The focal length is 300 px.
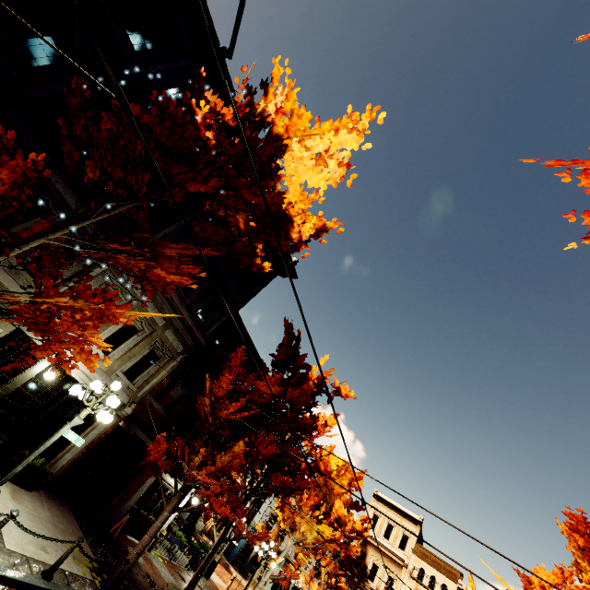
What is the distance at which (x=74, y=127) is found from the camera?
21.5ft

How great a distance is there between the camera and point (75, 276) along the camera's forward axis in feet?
32.0

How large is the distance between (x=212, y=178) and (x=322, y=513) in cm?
2036

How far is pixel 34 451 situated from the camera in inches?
256

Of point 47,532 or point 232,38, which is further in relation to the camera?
point 47,532

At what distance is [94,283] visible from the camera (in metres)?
10.3

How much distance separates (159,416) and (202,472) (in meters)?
4.99

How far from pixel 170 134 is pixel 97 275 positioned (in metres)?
6.25

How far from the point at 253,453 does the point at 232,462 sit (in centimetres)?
87

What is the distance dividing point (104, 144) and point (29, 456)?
7640 millimetres

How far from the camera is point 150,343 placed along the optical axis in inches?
474

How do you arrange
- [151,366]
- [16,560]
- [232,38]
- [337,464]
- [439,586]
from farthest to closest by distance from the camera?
[439,586] > [337,464] > [151,366] > [16,560] > [232,38]

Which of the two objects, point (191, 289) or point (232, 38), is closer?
point (232, 38)

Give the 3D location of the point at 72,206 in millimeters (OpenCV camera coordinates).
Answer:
(-7187, -2842, 9523)

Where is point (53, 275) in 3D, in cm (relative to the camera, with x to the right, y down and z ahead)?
(-655, -54, 798)

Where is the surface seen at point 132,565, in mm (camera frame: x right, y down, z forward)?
(-5020, 8348, 9102)

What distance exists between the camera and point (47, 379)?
30.6 ft

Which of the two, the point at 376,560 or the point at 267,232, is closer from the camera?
the point at 267,232

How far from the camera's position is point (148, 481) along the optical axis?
44.2 feet

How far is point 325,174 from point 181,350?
407 inches

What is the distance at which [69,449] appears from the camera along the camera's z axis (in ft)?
34.2

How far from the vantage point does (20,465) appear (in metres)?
6.33

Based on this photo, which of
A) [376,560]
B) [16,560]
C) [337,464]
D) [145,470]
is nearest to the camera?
[16,560]
